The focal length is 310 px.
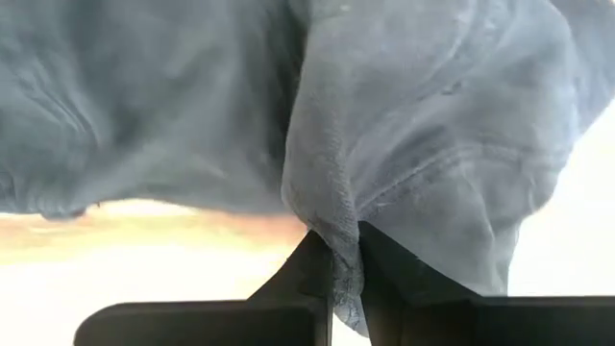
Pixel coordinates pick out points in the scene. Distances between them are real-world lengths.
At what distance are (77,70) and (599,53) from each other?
28.5 cm

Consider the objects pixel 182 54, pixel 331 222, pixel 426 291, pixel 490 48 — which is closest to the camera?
pixel 426 291

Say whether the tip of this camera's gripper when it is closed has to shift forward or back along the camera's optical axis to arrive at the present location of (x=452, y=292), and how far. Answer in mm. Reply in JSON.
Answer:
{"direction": "back", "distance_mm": 51}

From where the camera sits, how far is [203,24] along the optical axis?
0.442ft

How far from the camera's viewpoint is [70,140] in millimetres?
140

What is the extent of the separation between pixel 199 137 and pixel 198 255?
2.92 inches

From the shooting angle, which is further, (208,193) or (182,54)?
(208,193)

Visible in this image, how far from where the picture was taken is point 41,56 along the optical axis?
12.8 cm

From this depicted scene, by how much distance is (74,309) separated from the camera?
17.9 cm

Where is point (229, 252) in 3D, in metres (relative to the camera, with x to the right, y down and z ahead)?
(-0.049, 0.046, 0.189)

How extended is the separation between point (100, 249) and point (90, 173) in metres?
0.048

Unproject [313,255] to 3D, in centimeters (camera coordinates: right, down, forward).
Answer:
(0.1, 2.0, 7.8)

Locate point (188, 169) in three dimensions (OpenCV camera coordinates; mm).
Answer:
(-62, -3, 158)

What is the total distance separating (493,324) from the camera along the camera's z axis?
0.035m

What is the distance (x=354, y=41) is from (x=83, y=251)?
17.5 centimetres

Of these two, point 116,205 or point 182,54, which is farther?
point 116,205

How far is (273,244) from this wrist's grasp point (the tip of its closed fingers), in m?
0.094

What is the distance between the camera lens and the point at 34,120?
13.3 cm

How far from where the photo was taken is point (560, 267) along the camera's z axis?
0.933ft

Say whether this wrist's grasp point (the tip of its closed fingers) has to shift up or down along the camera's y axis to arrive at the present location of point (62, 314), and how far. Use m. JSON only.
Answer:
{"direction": "down", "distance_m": 0.061}

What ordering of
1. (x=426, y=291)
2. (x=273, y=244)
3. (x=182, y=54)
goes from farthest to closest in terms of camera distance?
(x=273, y=244), (x=182, y=54), (x=426, y=291)

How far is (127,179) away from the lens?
15.3cm

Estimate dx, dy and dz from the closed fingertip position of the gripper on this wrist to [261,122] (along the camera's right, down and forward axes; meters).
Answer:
(-0.034, -0.046, 0.048)

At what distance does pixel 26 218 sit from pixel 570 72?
31.0 centimetres

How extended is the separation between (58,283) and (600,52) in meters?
0.344

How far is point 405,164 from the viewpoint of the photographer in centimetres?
15.8

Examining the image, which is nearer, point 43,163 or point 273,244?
point 43,163
